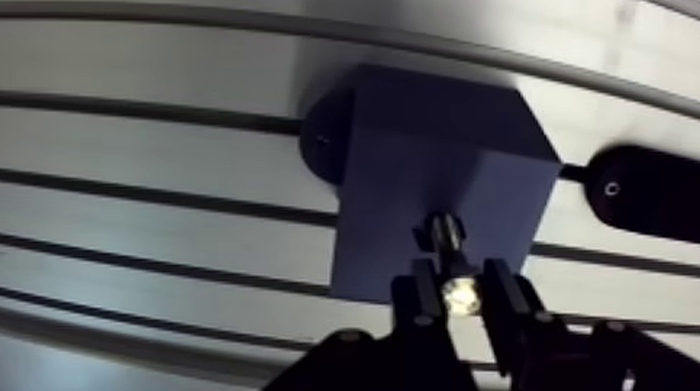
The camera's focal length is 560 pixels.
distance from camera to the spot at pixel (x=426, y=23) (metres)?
0.232 m

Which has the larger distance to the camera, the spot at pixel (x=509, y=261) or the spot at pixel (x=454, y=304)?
the spot at pixel (x=509, y=261)

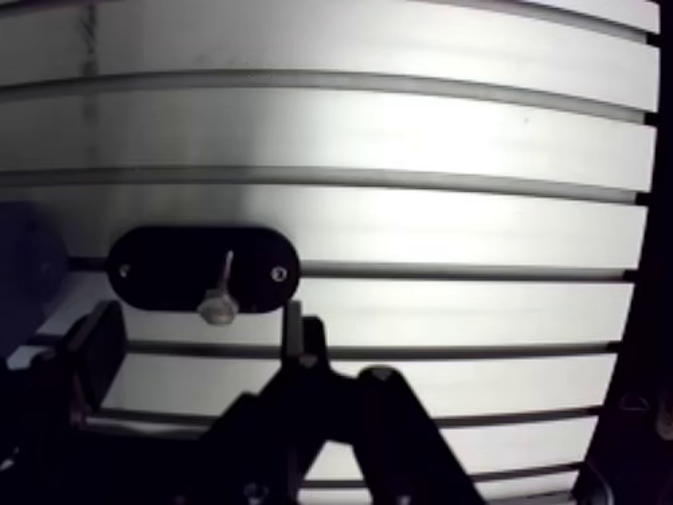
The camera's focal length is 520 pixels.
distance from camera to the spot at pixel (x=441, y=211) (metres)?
0.272 m

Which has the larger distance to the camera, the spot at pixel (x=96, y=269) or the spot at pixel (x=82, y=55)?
the spot at pixel (x=96, y=269)

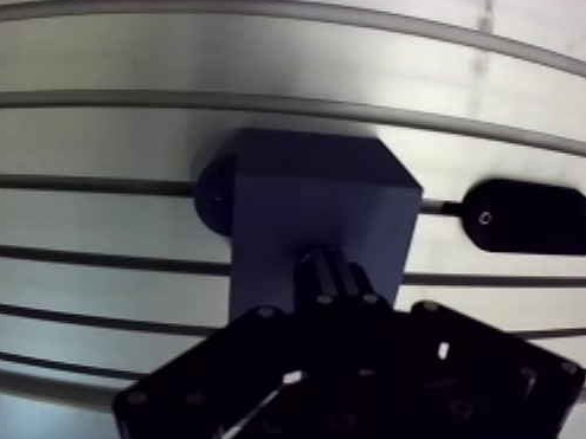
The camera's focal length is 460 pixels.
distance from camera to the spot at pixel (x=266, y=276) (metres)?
0.187 m

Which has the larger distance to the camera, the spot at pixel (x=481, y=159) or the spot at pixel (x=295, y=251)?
the spot at pixel (x=481, y=159)

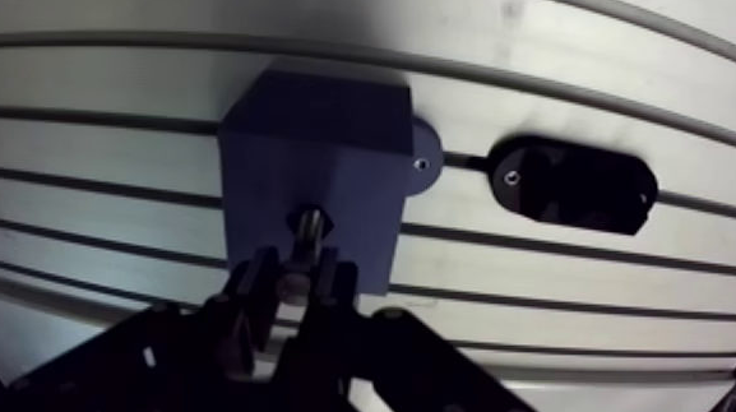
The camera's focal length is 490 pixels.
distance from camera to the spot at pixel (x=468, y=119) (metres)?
0.244 m

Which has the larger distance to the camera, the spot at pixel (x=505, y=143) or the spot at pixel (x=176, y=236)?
the spot at pixel (x=176, y=236)

